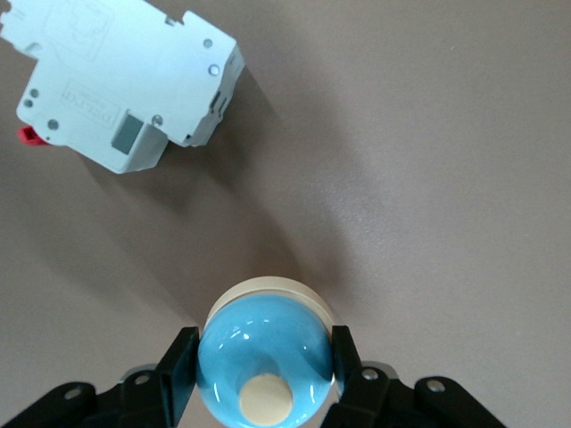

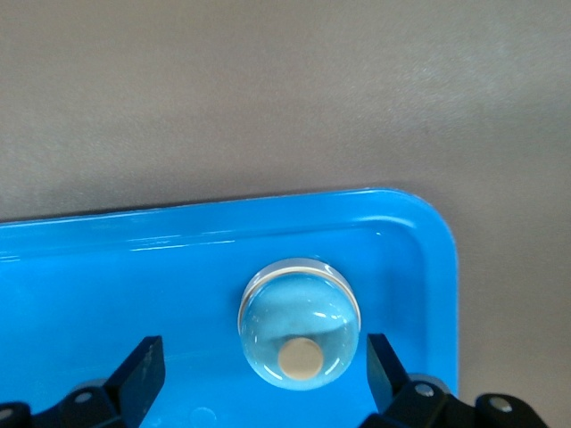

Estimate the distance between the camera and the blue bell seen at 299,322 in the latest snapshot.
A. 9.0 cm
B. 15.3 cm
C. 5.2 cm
B.
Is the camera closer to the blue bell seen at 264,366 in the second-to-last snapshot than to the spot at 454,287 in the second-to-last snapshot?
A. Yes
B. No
A.
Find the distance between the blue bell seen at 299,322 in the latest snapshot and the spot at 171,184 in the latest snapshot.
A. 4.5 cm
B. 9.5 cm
B.
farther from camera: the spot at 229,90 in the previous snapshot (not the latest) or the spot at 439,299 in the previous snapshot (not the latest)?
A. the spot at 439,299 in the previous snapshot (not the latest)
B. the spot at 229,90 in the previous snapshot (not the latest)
A.
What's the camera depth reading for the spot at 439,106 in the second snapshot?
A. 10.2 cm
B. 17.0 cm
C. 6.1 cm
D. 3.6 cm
B.
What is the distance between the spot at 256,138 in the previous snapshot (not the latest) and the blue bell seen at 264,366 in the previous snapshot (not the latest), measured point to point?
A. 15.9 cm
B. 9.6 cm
B.
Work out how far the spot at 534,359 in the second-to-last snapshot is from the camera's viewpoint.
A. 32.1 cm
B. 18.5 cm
B.
